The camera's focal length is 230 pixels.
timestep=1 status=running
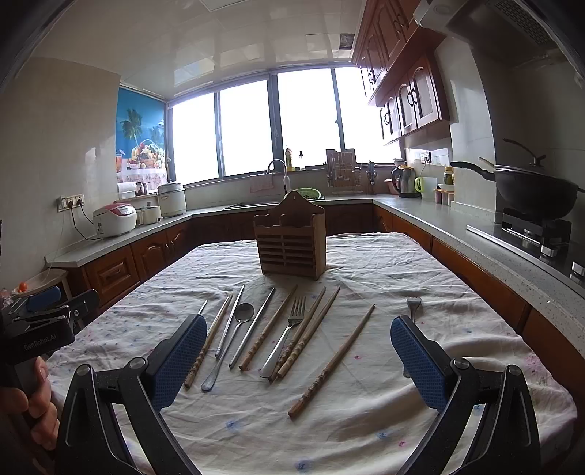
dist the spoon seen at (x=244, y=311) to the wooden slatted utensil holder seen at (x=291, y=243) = 18.7 cm
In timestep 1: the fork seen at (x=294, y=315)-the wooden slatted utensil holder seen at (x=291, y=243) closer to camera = the fork
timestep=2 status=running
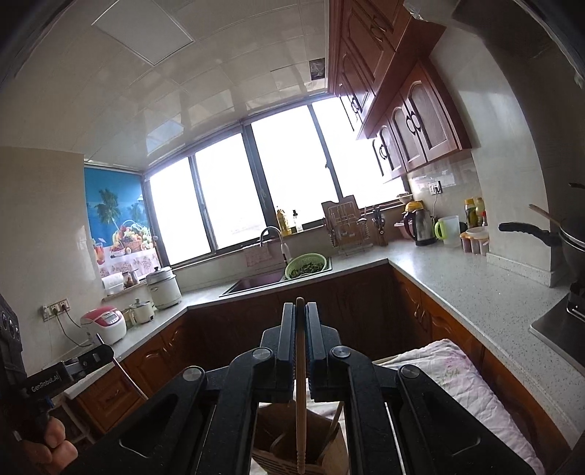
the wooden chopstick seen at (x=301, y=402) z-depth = 10.4 cm
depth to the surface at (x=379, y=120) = 129.4 cm
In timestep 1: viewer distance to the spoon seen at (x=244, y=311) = 35.4 cm
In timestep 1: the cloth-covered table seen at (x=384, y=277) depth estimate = 44.9 cm
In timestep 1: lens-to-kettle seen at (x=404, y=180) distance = 149.9 cm
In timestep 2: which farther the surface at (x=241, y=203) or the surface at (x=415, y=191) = the surface at (x=241, y=203)
